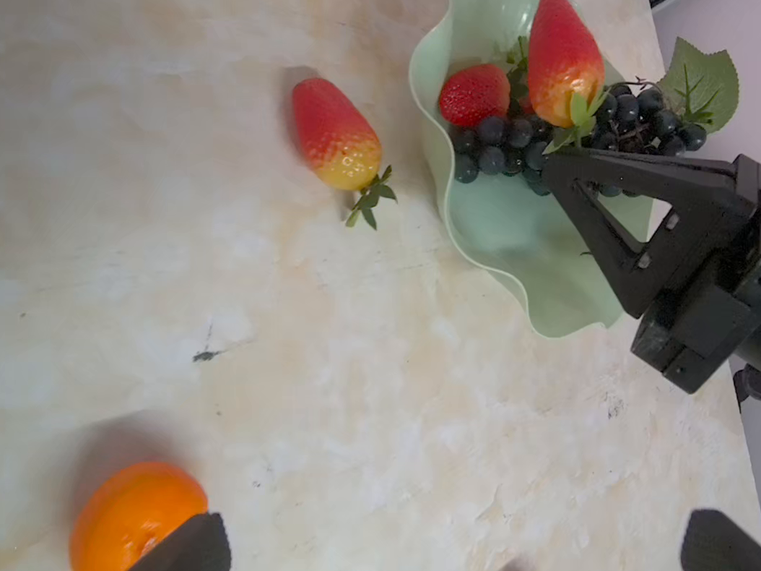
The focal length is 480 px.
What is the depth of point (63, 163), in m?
0.192
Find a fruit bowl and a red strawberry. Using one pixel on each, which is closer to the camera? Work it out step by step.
Fruit bowl: at (513, 234), depth ≈ 36.0 cm
Red strawberry: at (567, 59), depth ≈ 21.2 cm
Depths: 21.2 < 36.0
Closer: red strawberry
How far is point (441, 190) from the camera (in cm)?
26.7
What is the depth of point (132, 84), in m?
0.212
